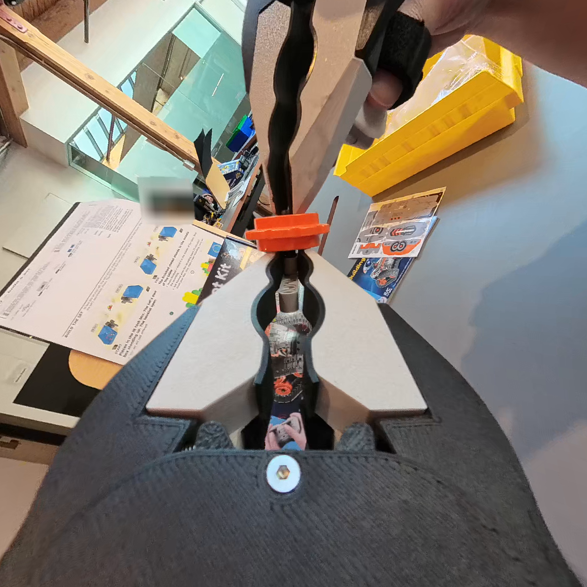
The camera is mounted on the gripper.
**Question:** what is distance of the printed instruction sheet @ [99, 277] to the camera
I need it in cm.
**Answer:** 48.9 cm.

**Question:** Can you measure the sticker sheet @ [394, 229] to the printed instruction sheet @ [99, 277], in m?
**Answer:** Around 0.521 m.

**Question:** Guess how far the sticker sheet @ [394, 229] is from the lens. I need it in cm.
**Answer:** That's 49.9 cm.

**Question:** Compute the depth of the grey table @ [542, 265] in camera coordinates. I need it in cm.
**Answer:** Looks like 29.9 cm.

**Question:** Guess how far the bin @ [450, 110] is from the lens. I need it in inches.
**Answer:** Roughly 15.6 in from the viewpoint.

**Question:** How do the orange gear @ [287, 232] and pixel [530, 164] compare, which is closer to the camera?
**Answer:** It's the orange gear @ [287, 232].

